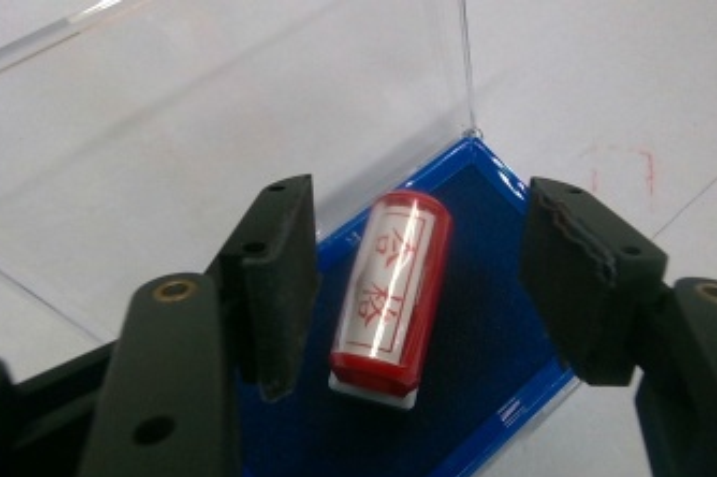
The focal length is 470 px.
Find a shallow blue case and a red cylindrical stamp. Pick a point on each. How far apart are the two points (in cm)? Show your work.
Shallow blue case: pixel (346, 456), depth ≈ 13.1 cm
Red cylindrical stamp: pixel (376, 357), depth ≈ 11.1 cm
Difference across the image ≈ 3.3 cm
Depth difference = 13.1 - 11.1 = 2.0 cm
Total distance = √(difference across the image² + depth difference²) = √(3.3² + 2.0²) = 3.9 cm
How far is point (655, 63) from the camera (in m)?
0.203
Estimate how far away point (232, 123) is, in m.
0.186
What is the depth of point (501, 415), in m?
0.135
